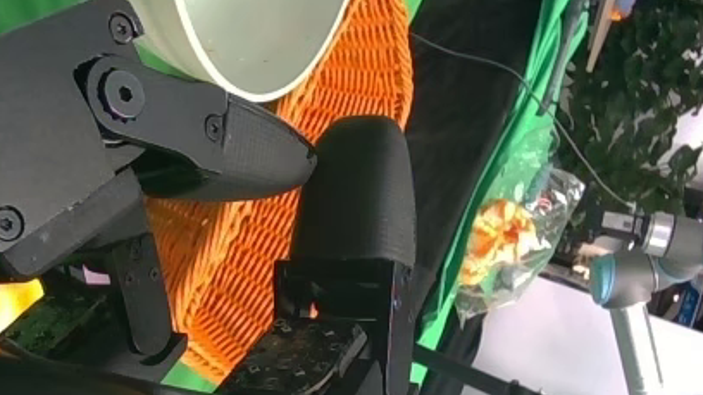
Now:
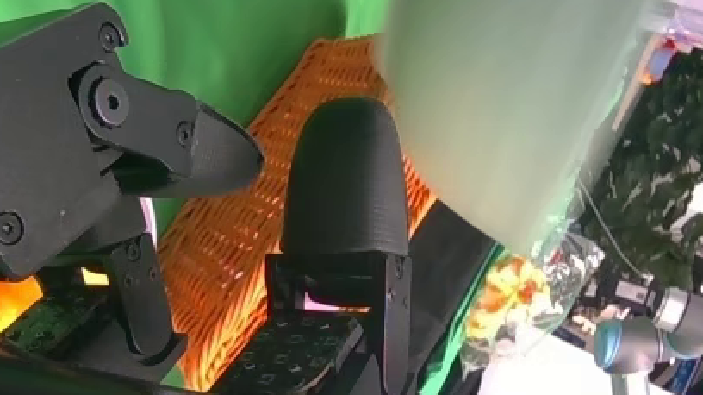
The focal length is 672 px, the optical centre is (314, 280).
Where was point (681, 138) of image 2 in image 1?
[658, 73]
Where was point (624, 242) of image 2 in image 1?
[612, 182]
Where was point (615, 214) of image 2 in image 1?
[601, 157]
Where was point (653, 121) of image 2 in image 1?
[629, 59]
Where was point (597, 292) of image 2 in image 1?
[582, 224]
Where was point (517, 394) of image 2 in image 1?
[519, 336]
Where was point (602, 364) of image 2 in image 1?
[599, 301]
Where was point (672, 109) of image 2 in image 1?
[646, 45]
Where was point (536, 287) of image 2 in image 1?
[521, 225]
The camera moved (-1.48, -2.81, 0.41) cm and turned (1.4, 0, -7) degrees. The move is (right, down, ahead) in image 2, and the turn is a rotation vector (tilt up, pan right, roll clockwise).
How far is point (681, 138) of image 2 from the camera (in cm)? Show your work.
Same point in image 1: (658, 73)
Lens distortion: small
With the camera's turn undone = (658, 73) rotated by (-1.4, 0, 7) degrees = (677, 134)
Shift in x = 677 − 681 = -4 px, too small to triangulate
Depth by eye ≈ 330.2 cm
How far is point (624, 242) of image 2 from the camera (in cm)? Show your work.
Same point in image 1: (612, 182)
Lens distortion: small
With the camera's turn undone = (612, 182) rotated by (-1.4, 0, 7) degrees = (620, 236)
Shift in y = 236 − 242 = -6 px, too small to triangulate
Depth by eye ≈ 339.0 cm
